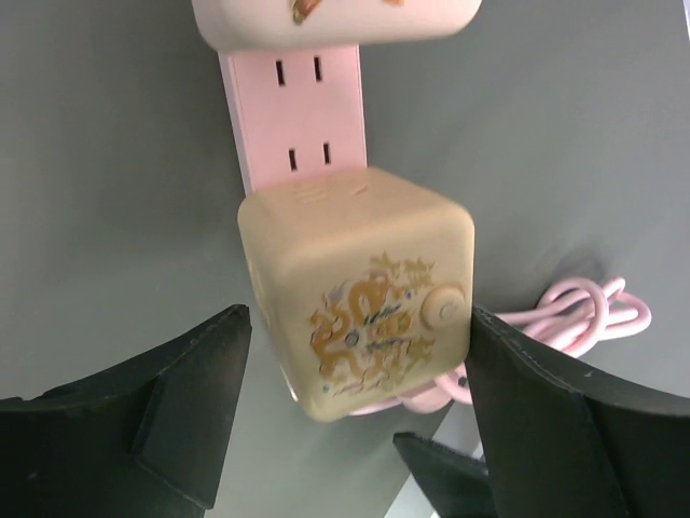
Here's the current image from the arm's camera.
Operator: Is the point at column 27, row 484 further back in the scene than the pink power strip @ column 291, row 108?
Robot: no
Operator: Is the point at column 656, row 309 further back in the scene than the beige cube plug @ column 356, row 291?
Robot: yes
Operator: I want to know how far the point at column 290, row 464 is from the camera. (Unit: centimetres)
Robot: 23.9 cm
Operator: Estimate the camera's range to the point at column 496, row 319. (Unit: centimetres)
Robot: 12.6 cm
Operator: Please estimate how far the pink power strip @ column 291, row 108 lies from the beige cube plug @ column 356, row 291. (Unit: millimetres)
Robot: 71 mm
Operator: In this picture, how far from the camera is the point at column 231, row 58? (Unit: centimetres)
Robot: 12.7 cm
